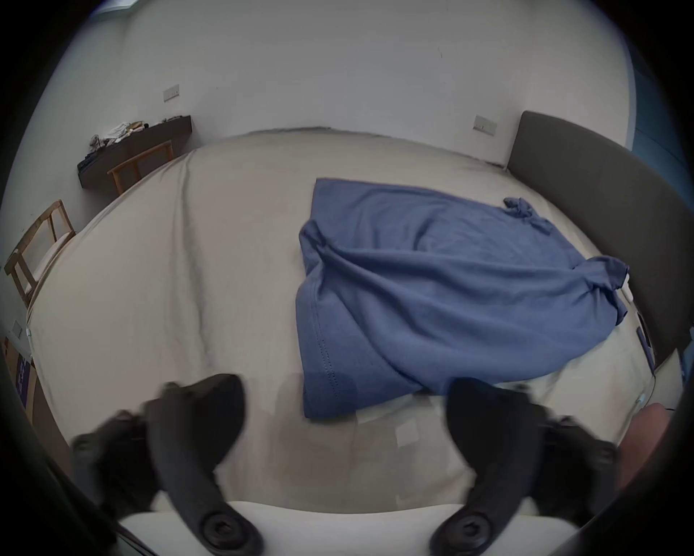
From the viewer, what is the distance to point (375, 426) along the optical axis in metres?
0.107

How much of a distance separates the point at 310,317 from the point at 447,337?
110 millimetres

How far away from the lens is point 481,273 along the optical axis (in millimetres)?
199

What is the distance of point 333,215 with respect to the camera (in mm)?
268

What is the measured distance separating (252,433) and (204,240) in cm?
22.9

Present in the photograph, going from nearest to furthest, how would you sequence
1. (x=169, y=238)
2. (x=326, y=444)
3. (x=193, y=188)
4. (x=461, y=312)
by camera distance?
(x=326, y=444)
(x=461, y=312)
(x=169, y=238)
(x=193, y=188)

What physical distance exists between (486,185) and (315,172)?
55.4 cm

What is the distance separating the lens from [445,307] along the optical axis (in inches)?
6.30

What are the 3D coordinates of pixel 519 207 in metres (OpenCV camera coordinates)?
(0.438, -0.183, 0.383)

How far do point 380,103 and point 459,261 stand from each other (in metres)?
1.226

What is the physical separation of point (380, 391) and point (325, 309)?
0.075 m

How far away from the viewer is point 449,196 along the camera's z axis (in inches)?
14.73

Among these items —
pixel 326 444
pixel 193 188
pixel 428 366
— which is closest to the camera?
pixel 326 444

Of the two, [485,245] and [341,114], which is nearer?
[485,245]

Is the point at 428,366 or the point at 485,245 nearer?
the point at 428,366

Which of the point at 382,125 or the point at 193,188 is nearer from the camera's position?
the point at 193,188

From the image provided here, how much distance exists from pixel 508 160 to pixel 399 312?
1.643 metres

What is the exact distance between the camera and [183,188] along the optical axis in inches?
14.08

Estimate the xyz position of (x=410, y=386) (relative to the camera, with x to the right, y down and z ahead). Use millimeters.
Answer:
(42, 71, 121)

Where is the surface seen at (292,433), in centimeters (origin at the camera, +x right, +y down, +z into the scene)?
(-3.4, 9.4, 10.0)

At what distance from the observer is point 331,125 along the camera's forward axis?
1.019 meters

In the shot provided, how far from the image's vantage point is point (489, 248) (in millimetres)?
254

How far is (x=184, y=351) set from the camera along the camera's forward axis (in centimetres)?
12.5
